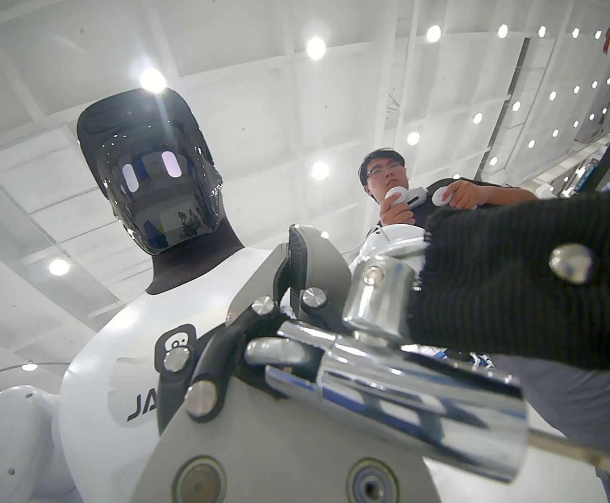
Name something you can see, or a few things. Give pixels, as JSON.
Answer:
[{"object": "chrome padlock", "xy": [405, 389]}, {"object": "black knit cover", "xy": [501, 285]}, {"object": "thin grey strip", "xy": [573, 450]}]

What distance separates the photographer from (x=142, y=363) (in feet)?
0.511

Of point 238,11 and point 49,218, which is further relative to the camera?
point 49,218

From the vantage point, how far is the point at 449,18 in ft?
9.198

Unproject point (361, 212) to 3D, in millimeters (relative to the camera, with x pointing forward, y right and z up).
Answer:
(4259, 1232, 510)

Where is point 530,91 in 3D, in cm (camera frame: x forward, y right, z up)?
(337.2, 391.9, 244.2)

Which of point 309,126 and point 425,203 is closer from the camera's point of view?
point 425,203

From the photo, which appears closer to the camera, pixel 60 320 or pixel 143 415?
pixel 143 415

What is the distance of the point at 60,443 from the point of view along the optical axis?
15.3cm

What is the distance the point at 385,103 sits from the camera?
3381mm

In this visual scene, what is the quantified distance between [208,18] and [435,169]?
4.110 meters

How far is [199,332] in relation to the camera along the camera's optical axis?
168 millimetres

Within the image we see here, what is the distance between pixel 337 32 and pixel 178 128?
3.630 metres

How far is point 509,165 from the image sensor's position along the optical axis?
13.862 ft

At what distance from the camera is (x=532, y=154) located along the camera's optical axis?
13.539ft

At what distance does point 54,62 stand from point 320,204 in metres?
3.846

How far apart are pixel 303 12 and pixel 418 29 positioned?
1.596 m

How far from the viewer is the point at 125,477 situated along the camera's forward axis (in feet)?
0.417
